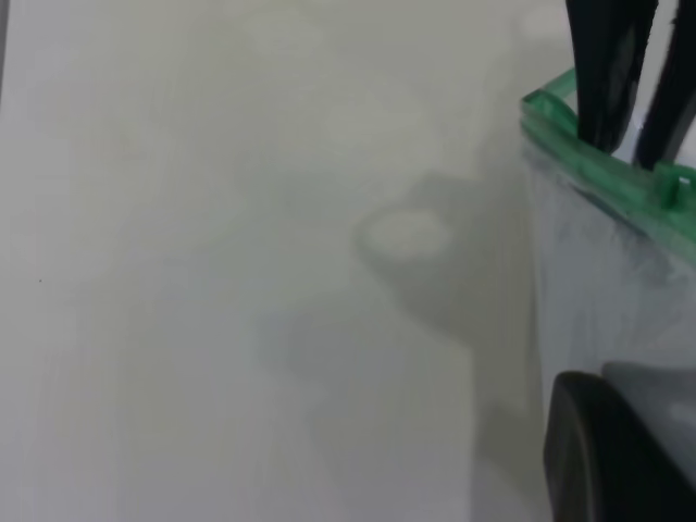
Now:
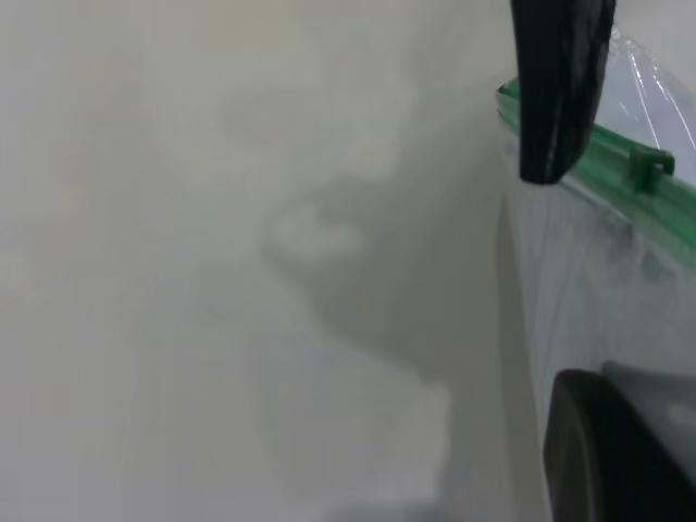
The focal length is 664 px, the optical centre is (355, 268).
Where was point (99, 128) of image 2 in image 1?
[211, 190]
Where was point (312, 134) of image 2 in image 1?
[397, 195]
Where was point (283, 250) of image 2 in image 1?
[370, 297]
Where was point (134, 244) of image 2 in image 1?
[239, 289]
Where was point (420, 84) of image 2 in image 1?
[496, 152]
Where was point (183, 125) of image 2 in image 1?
[283, 188]
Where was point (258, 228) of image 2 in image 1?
[348, 277]
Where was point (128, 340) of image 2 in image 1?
[232, 374]
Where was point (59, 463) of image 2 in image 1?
[168, 482]
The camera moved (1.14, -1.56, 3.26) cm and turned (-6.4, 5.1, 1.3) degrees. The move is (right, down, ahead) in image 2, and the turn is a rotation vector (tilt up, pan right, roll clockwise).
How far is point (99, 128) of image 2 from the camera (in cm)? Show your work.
Same point in image 1: (211, 190)
Lens distortion: small
With the camera's turn undone = (211, 190) rotated by (6.4, -5.1, -1.3) degrees = (141, 115)
Shift in x = 141 − 99 = 42 px
Pixels from centre = 141 − 355 = -214 px
Depth = (focal length × move right − pixels from centre × move ahead) / shift = (664 × 1.14 − (-214) × 3.26) / 42 = (756.96 − (-697.64)) / 42 = 1454.6 / 42 = 34.6 cm
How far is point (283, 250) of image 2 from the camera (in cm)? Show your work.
Same point in image 1: (370, 297)
Lens distortion: small
With the camera's turn undone = (370, 297) rotated by (6.4, -5.1, -1.3) degrees = (311, 223)
Shift in x = 311 − 283 = 28 px
Pixels from centre = 311 − 355 = -44 px
Depth = (focal length × move right − pixels from centre × move ahead) / shift = (664 × 1.14 − (-44) × 3.26) / 28 = (756.96 − (-143.44)) / 28 = 900.4 / 28 = 32.2 cm
